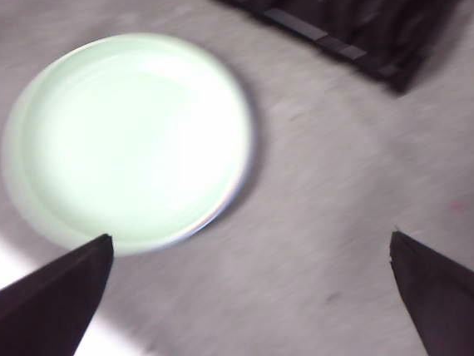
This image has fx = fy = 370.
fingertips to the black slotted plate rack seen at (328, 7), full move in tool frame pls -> 7.7 centimeters right / 7.4 centimeters up / 29.6 centimeters forward
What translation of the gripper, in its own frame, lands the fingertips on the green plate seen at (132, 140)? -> 11.4 centimeters left / 4.6 centimeters down / 23.8 centimeters forward
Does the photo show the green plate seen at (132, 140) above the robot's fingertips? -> yes
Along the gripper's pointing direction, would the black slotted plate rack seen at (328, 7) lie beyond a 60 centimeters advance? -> no
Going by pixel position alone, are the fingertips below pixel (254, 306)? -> no
